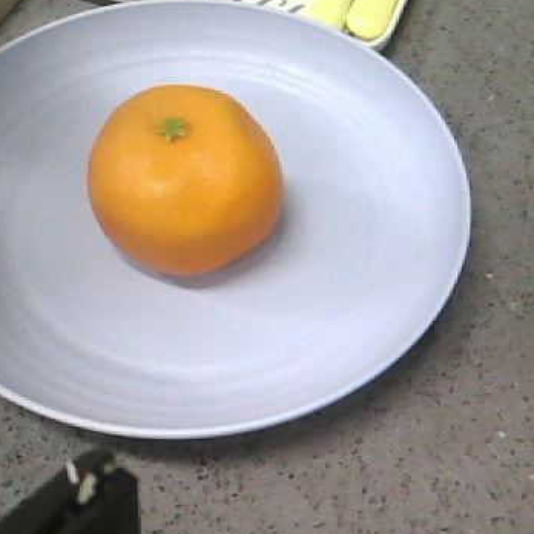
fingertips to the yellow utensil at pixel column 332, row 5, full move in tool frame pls Left by 0.2 inches, up by 2.8 inches, forward by 13.5 inches.
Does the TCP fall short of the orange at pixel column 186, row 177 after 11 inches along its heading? No.
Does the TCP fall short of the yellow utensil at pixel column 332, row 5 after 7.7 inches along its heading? Yes.
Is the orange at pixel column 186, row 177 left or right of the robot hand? Left!
